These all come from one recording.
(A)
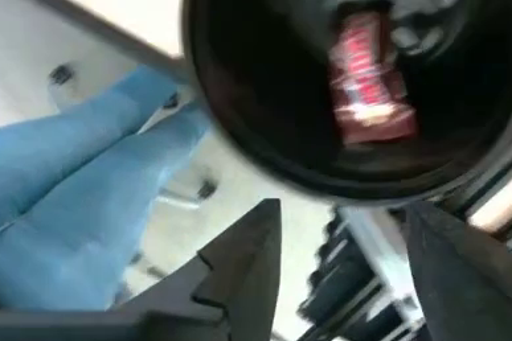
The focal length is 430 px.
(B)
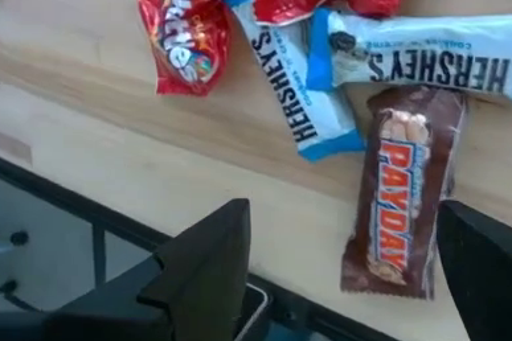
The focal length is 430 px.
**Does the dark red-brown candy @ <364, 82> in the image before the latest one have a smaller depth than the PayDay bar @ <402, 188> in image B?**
no

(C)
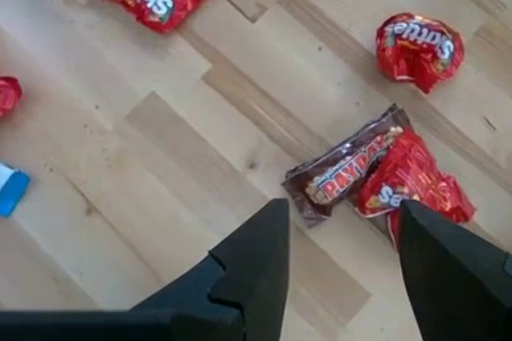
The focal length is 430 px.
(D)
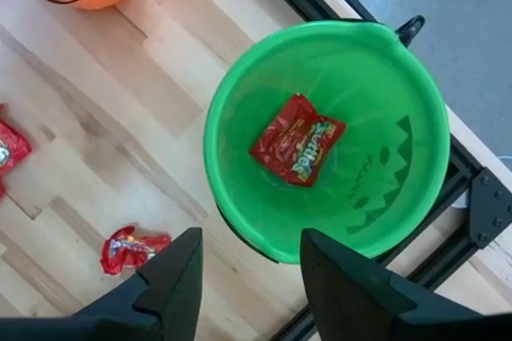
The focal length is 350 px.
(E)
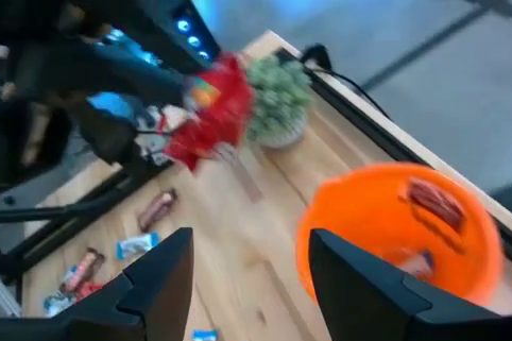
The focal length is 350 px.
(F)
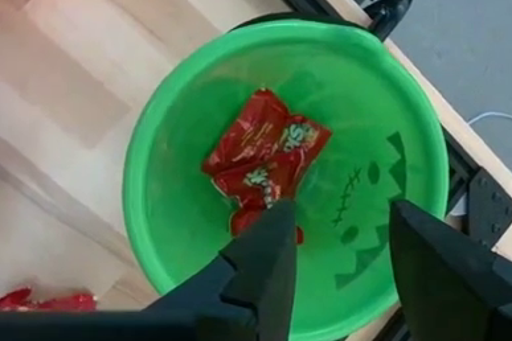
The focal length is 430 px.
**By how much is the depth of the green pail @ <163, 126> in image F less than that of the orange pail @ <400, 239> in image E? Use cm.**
20.7 centimetres

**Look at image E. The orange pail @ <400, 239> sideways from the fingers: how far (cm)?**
19.5 centimetres to the right

